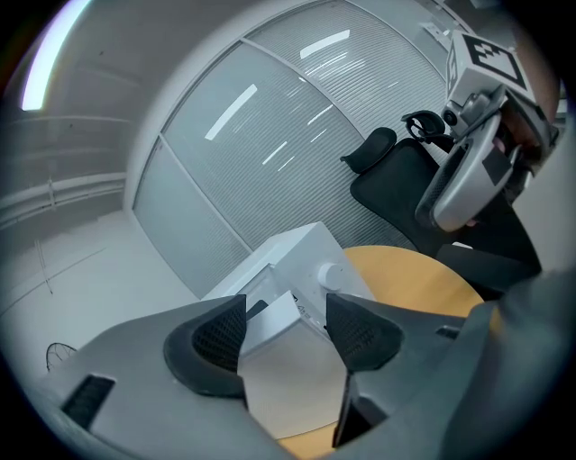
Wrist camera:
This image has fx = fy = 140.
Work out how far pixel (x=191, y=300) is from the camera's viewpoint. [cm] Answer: 127.9 cm.
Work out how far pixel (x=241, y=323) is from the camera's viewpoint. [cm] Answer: 8.1 cm.
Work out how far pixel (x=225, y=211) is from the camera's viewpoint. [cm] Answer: 94.6 cm.
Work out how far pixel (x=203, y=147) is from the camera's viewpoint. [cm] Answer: 82.0 cm.
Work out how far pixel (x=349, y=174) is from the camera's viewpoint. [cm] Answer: 73.6 cm.
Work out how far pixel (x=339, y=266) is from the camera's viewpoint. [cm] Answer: 17.5 cm.
